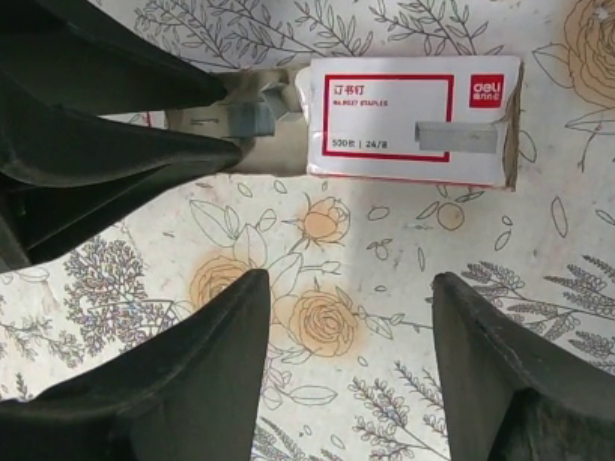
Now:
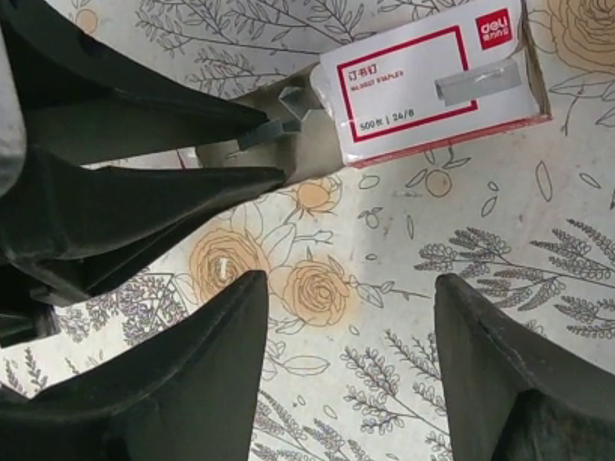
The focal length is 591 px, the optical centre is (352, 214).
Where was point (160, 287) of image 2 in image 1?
[158, 314]
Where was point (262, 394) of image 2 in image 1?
[266, 421]
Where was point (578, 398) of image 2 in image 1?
on the gripper
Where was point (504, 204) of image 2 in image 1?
[518, 239]
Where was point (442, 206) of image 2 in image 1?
[455, 239]
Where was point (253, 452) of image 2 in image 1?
out of view
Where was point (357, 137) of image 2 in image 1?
moved
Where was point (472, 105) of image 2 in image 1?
moved
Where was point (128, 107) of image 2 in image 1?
moved
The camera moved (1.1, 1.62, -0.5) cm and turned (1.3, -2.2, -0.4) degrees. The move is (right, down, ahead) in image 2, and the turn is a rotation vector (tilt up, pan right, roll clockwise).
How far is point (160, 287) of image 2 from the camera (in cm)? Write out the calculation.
In image 1: (158, 314)
Lens distortion: small
Corrected for the turn = (158, 314) rotated by (-1.3, 2.2, 0.4) degrees = (181, 325)
Disparity in y = 325 − 287 = 38 px
Pixels from centre = 325 − 214 = 111 px
Depth = (focal length × move down − pixels from centre × move ahead) ÷ disparity = (591 × 1.62 − 111 × (-0.5)) ÷ 38 = (957.42 − (-55.5)) ÷ 38 = 1012.92 ÷ 38 = 26.7 cm
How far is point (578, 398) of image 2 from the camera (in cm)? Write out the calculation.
In image 1: it moves with the camera, so can't triangulate
Depth by eye ≈ 7.0 cm
